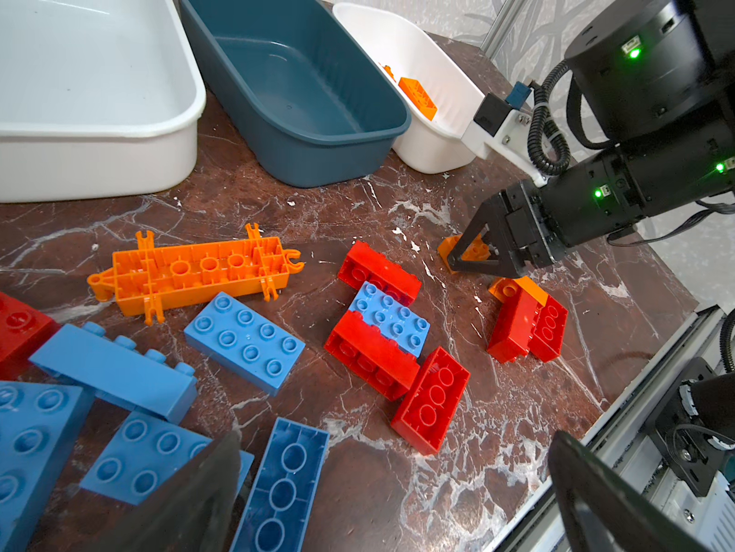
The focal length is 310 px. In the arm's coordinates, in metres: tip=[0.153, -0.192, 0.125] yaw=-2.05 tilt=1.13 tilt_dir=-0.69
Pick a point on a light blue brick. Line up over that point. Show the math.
Light blue brick: pixel (151, 447)
Going straight down, the gripper lands at: (316, 480)
Gap right in the picture: about -0.080 m
Gap up in the picture: about 0.011 m
Picture right, in the arm's axes = (cos(yaw), sin(yaw)) = (cos(-2.05), sin(-2.05)) = (-0.461, -0.887)
Picture up, in the arm's axes = (-sin(yaw), cos(yaw)) = (0.887, -0.461)
Move = gap right * picture right + gap up * picture up = -0.080 * (-0.461, -0.887) + 0.011 * (0.887, -0.461) = (0.047, 0.066) m
New position = tip + move = (0.153, -0.192) + (0.047, 0.066) = (0.200, -0.126) m
Distance to move = sqrt(0.047^2 + 0.066^2) = 0.081 m
Lined up before the move (within 0.02 m)? 0.081 >= 0.02, so no
